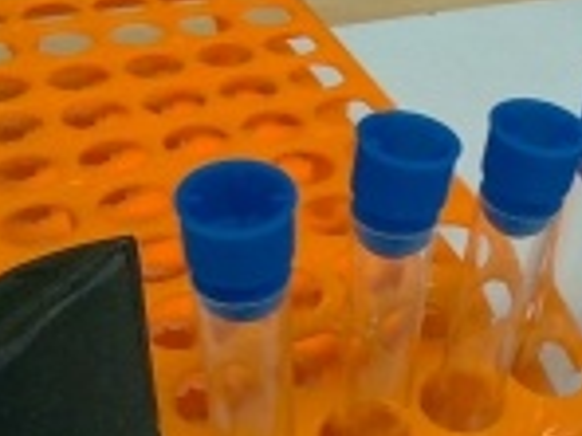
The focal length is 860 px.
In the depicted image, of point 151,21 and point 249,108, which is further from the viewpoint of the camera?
point 151,21

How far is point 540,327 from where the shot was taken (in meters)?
0.18

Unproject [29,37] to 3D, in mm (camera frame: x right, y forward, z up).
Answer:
(-81, 301, 58)

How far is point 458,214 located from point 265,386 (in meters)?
0.10

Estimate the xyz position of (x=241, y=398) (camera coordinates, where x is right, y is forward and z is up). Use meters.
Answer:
(-0.007, 0.140, -0.029)

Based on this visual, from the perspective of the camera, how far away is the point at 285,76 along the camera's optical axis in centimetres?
27.9

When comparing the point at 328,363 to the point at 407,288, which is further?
the point at 328,363

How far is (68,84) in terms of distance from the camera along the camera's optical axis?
28.7cm

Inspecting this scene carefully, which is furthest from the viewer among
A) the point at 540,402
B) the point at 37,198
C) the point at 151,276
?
the point at 37,198

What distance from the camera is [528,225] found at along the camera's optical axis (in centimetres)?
13.9

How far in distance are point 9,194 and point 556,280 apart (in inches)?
5.46

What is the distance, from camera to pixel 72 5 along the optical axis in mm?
318

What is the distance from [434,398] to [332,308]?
0.115 feet

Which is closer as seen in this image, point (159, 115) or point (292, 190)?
point (292, 190)

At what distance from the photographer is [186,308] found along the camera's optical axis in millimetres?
203

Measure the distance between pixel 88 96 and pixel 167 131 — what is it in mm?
30

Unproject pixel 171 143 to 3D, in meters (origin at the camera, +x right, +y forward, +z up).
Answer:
(-0.032, 0.256, 0.021)

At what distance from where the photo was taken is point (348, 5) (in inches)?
18.74

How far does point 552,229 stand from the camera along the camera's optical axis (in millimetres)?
144

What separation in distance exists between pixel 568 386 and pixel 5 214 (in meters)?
0.14

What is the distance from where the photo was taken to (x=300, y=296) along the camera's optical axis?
0.677 feet

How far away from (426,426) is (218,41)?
6.64 inches

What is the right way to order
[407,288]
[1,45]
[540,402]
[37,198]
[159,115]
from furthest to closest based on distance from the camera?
1. [1,45]
2. [159,115]
3. [37,198]
4. [540,402]
5. [407,288]
